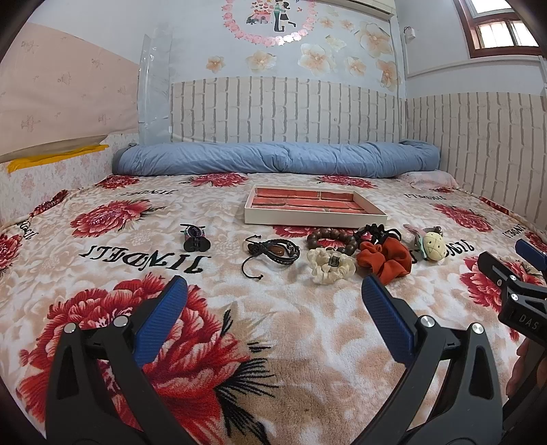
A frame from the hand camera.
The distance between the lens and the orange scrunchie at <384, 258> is 278 millimetres.
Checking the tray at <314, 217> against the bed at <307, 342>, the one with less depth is the bed.
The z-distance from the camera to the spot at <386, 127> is 1410 millimetres.
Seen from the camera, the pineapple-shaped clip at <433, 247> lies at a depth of 307 millimetres.
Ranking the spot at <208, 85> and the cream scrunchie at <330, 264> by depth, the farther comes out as the spot at <208, 85>.
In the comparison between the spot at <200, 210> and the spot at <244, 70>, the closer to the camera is the spot at <200, 210>.
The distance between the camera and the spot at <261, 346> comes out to 176 millimetres.
